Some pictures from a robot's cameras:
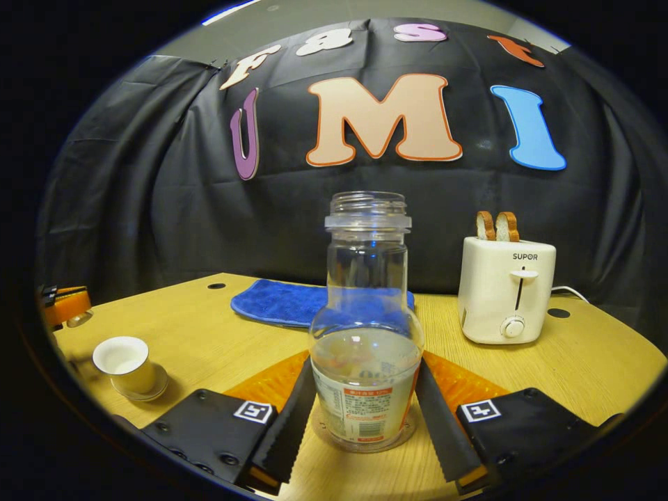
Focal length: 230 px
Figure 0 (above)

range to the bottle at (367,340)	8.9 centimetres.
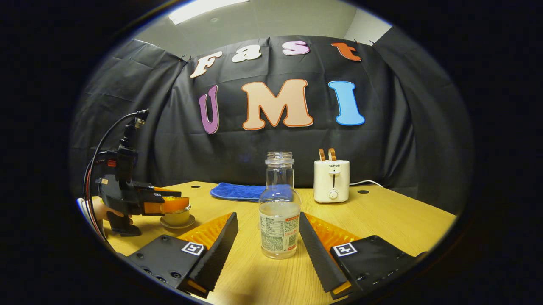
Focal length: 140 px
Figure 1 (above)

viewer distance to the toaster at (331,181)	41.2 centimetres.
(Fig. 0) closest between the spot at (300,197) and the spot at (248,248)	The spot at (300,197).
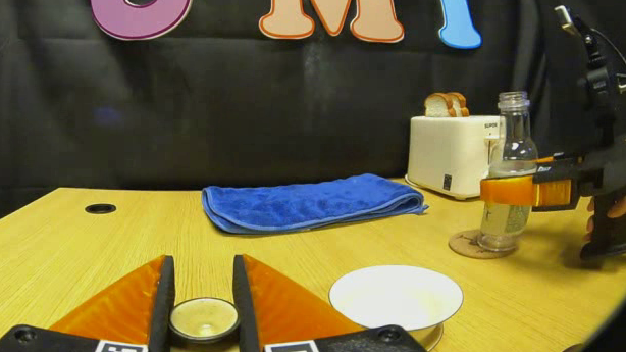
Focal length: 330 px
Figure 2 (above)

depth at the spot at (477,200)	59.4 centimetres.
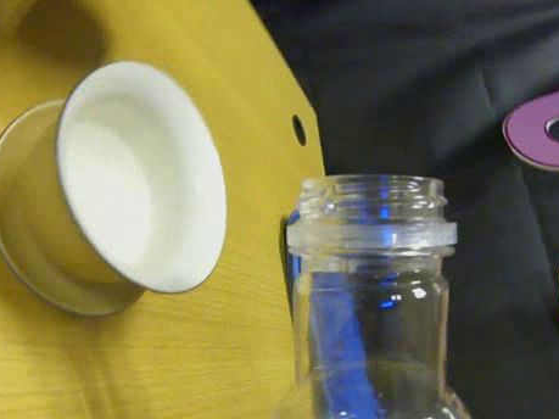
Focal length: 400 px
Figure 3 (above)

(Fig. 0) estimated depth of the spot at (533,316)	19.1 centimetres.
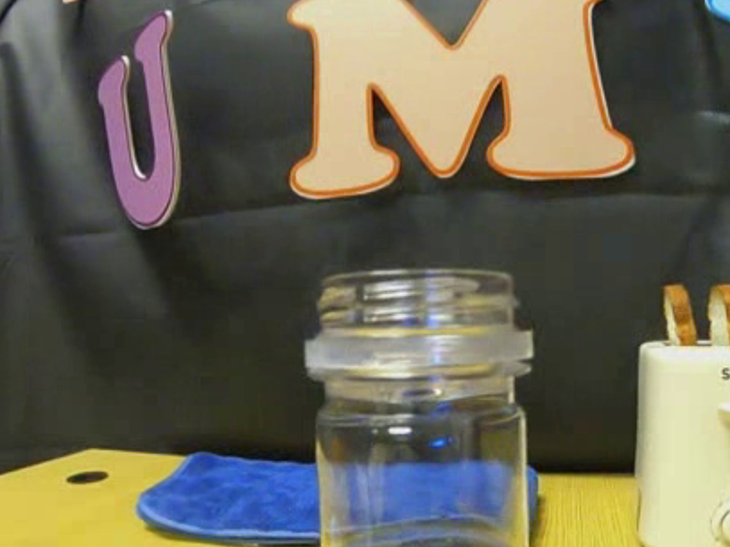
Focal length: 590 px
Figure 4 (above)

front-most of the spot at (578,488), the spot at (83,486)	The spot at (578,488).
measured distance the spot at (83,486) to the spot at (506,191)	62.8 centimetres.
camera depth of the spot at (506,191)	58.9 centimetres.
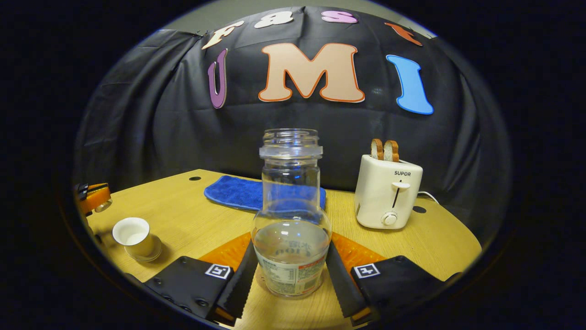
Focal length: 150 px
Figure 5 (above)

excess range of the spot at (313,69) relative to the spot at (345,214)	6.4 centimetres.
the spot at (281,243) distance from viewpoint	8.4 centimetres.
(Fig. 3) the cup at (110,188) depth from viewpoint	14.2 centimetres.
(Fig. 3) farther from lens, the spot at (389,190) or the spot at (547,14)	The spot at (547,14).
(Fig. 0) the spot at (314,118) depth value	51.5 centimetres.
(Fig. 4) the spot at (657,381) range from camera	33.5 centimetres.
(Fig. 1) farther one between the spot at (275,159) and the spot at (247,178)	The spot at (247,178).
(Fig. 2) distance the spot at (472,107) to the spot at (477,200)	36.5 centimetres.
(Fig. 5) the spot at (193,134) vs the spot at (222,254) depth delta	59.0 centimetres.
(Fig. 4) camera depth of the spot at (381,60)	65.1 centimetres.
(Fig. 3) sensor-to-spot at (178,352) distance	22.1 centimetres.
